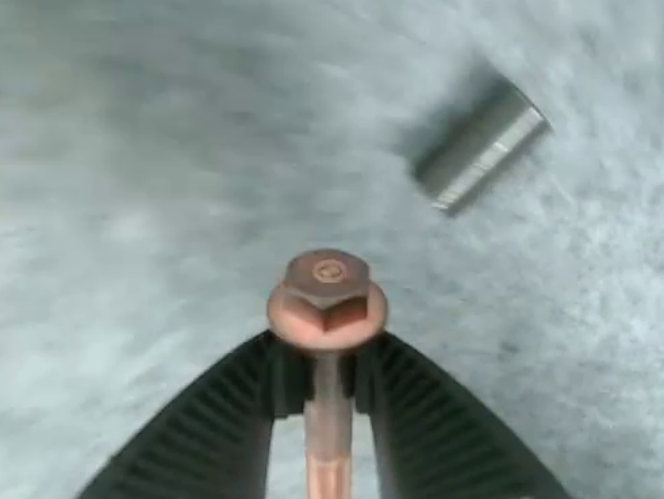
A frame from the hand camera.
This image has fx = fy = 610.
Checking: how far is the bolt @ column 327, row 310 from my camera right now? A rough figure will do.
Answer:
12 centimeters.
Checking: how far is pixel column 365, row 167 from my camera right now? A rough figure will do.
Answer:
17 centimeters.
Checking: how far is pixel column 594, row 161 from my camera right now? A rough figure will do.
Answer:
17 centimeters.
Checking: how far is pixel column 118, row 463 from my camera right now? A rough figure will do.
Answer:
9 centimeters.
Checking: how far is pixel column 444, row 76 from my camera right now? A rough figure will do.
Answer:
16 centimeters.
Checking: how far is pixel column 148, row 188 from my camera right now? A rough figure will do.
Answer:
18 centimeters.
